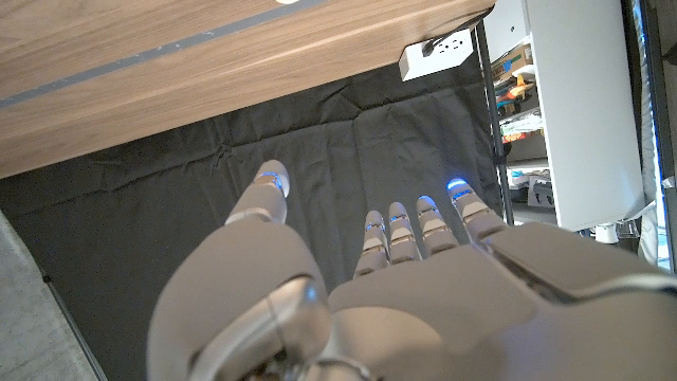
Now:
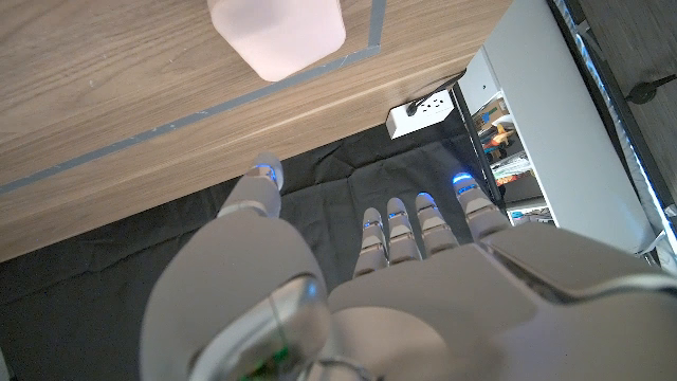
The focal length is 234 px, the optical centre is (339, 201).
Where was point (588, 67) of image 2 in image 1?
[634, 14]
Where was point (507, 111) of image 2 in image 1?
[531, 61]
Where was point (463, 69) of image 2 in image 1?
[491, 5]
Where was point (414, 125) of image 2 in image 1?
[428, 67]
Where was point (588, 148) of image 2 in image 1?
[607, 111]
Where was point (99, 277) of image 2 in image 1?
[112, 197]
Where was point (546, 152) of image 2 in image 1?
[562, 112]
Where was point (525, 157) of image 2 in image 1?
[538, 114]
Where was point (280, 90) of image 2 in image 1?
[291, 14]
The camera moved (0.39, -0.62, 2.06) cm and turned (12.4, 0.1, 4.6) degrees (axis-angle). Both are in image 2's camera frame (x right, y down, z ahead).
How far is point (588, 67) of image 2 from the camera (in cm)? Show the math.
Same point in image 1: (634, 14)
Lens distortion: small, but non-square pixels can throw off triangulation
Depth ≈ 133.1 cm
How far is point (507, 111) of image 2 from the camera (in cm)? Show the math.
Same point in image 1: (531, 61)
Lens distortion: small, but non-square pixels can throw off triangulation
Depth ≈ 135.5 cm
